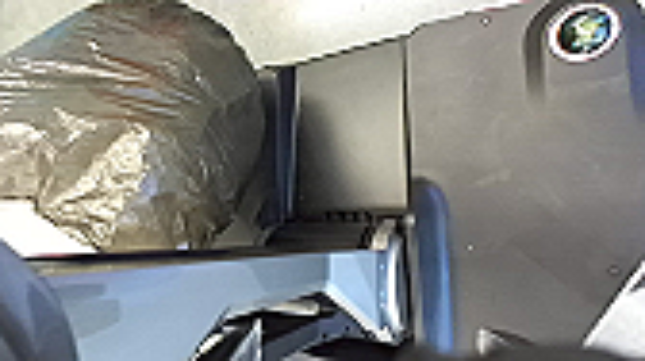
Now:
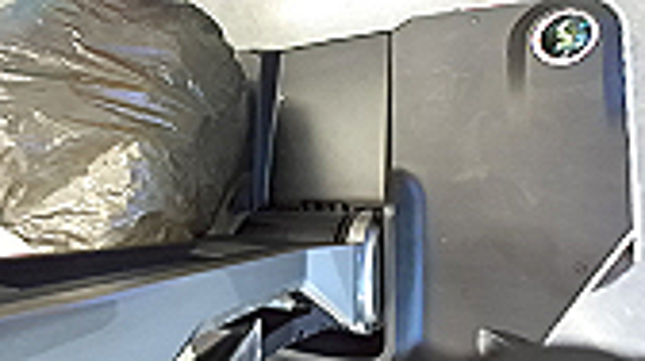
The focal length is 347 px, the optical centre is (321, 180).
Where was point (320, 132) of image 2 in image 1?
[339, 142]
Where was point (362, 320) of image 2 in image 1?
[389, 328]
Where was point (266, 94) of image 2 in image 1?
[285, 109]
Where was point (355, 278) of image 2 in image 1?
[378, 286]
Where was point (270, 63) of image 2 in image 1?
[286, 78]
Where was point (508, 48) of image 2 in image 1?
[524, 47]
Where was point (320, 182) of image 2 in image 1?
[342, 192]
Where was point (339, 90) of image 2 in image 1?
[356, 99]
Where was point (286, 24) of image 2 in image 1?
[301, 35]
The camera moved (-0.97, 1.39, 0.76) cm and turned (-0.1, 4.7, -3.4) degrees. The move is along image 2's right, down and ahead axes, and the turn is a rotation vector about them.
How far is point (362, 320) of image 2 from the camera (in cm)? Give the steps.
Match in image 1: (389, 328)
Lens distortion: small
Corrected for the turn = (389, 328) rotated by (0.1, -4.7, 3.4) degrees = (351, 328)
Disparity in x = 351 − 362 = -11 px
Pixels from centre = 351 − 321 = 30 px
Depth = (focal length × move right − pixels from centre × move ahead) ÷ disparity = (347 × (-0.97) − 30 × 0.76) ÷ (-11) = (-336.59 − 22.8) ÷ (-11) = -359.39 ÷ (-11) = 32.7 cm
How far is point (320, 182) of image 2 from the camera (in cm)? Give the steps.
Match in image 1: (342, 192)
Lens distortion: small
Corrected for the turn = (342, 192) rotated by (0.1, -4.7, 3.4) degrees = (313, 192)
Disparity in y = 192 − 182 = 10 px
Pixels from centre = 192 − 180 = 12 px
Depth = (focal length × move down − pixels from centre × move ahead) ÷ disparity = (347 × 1.39 − 12 × 0.76) ÷ 10 = (482.33 − 9.12) ÷ 10 = 473.21 ÷ 10 = 47.3 cm
